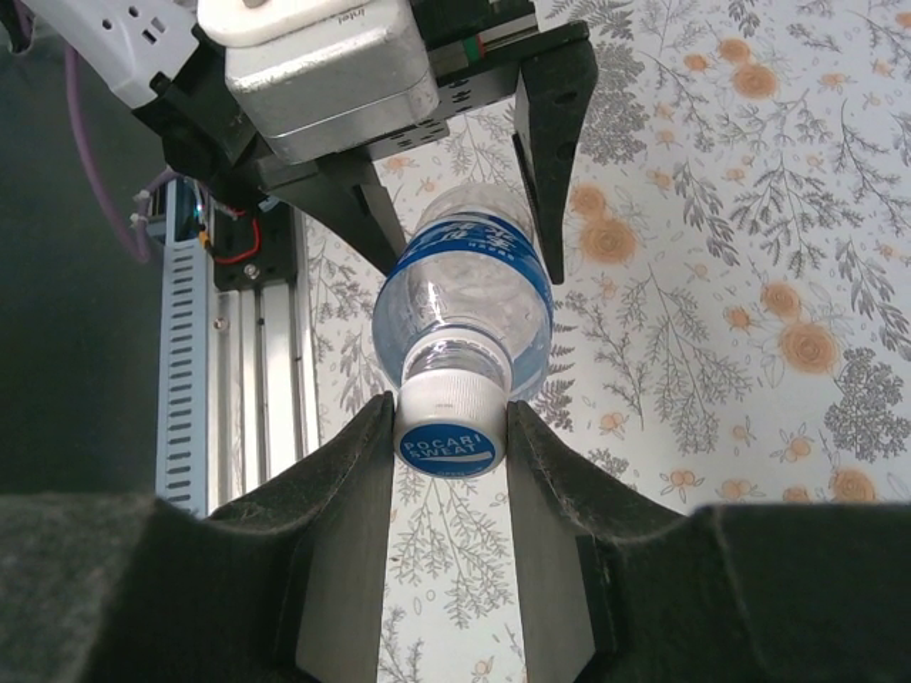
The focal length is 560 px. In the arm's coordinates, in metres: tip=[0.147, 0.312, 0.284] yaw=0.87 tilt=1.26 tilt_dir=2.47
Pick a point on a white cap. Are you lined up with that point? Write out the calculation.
White cap: pixel (451, 429)
Spot straight below the gripper: (451, 411)
Gap right in the image ~ 0.001 m
Gap up in the image ~ -0.007 m
Image right, in the arm's axes = (cos(yaw), sin(yaw)) = (cos(0.87), sin(0.87)) = (0.645, 0.764)
Image up, in the arm's axes = (-sin(yaw), cos(yaw)) = (-0.764, 0.645)
Move = gap right * image right + gap up * image up = 0.001 * (0.645, 0.764) + (-0.007) * (-0.764, 0.645) = (0.006, -0.004) m
Target = tip + move = (0.147, 0.312) + (0.006, -0.004) = (0.153, 0.308) m
Distance to move = sqrt(0.006**2 + (-0.004)**2) = 0.007 m
Lined up (within 0.02 m)? 0.007 < 0.02, so yes
